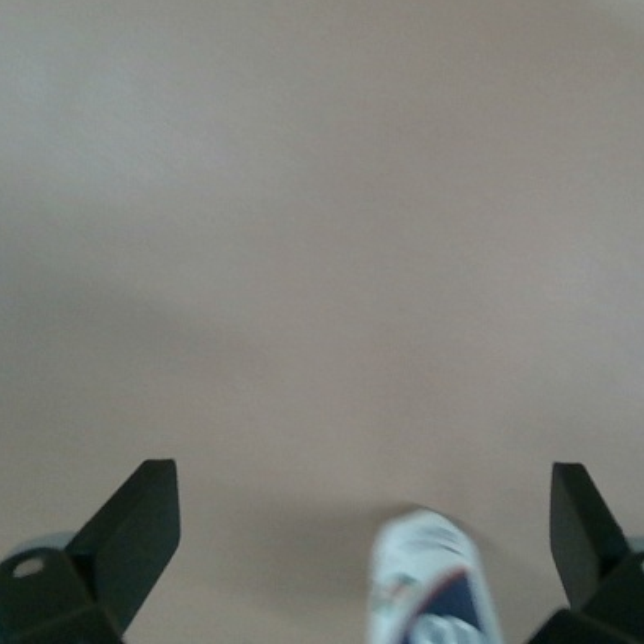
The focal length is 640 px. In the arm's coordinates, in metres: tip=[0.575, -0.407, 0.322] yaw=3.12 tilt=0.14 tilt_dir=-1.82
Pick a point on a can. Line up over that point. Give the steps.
Can: at (432, 589)
Going straight down, the gripper lands at: (379, 358)
Error right in the picture: about 0.032 m
Error up in the picture: about -0.125 m
Picture right, in the arm's axes = (cos(yaw), sin(yaw)) = (cos(3.12), sin(3.12)) = (-1.000, 0.022)
Picture up, in the arm's axes = (-sin(yaw), cos(yaw)) = (-0.022, -1.000)
Move = error right * picture right + error up * picture up = 0.032 * (-1.000, 0.022) + (-0.125) * (-0.022, -1.000) = (-0.029, 0.126) m
New position = tip + move = (0.575, -0.407) + (-0.029, 0.126) = (0.546, -0.281) m
Length of the move = sqrt((-0.029)^2 + 0.126^2) = 0.129 m
Lined up before the move (within 0.02 m)? 0.129 >= 0.02, so no
